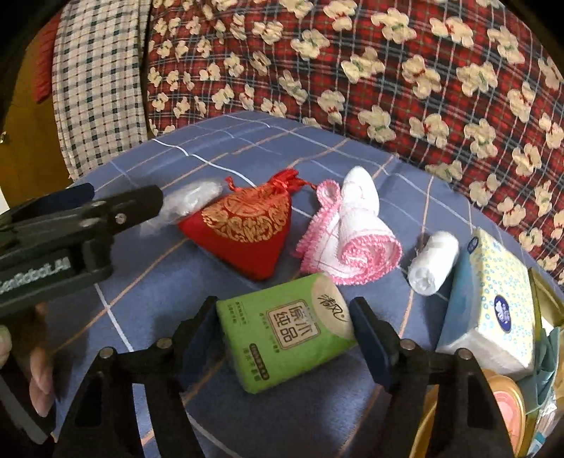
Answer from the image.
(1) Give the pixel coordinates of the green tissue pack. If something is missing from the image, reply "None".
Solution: [286, 331]
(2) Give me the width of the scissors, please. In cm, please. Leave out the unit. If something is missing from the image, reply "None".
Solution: None
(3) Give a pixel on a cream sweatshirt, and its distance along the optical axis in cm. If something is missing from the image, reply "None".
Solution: None
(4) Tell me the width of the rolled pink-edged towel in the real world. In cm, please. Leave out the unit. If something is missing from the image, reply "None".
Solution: 6
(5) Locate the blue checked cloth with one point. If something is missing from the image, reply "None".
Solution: [148, 292]
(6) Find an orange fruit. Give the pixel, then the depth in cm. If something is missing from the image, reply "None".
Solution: None
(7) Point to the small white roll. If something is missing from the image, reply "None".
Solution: [434, 264]
